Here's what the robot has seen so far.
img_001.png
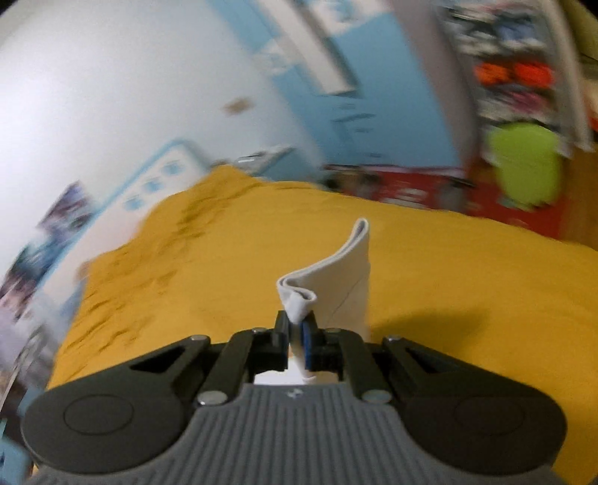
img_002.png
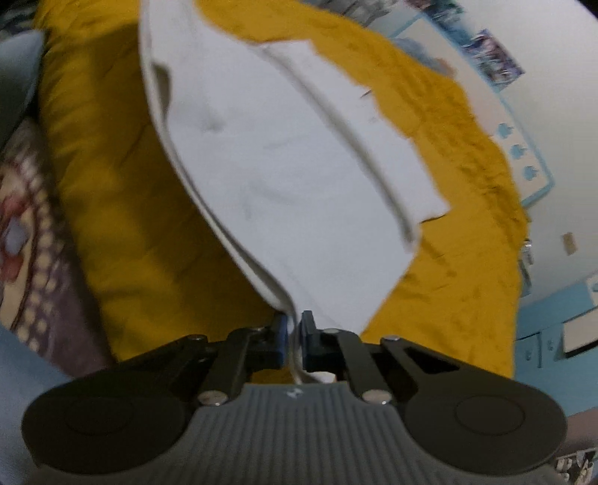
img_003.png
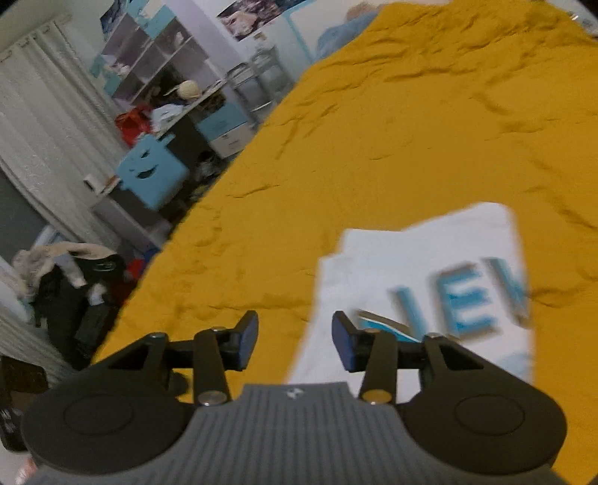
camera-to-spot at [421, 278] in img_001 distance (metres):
0.36
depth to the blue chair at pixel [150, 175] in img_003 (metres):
1.66
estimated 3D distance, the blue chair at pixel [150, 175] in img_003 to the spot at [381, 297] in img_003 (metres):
1.81
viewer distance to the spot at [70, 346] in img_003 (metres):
1.44
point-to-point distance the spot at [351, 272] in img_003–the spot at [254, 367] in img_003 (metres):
0.19
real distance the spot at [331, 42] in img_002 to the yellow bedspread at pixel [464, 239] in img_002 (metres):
0.82
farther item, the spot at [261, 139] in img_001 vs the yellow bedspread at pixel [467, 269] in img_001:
spot at [261, 139] in img_001
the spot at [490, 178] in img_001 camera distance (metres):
1.21
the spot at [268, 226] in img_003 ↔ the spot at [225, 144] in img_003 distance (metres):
1.66
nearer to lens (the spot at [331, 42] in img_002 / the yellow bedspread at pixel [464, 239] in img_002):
yellow bedspread at pixel [464, 239] in img_002
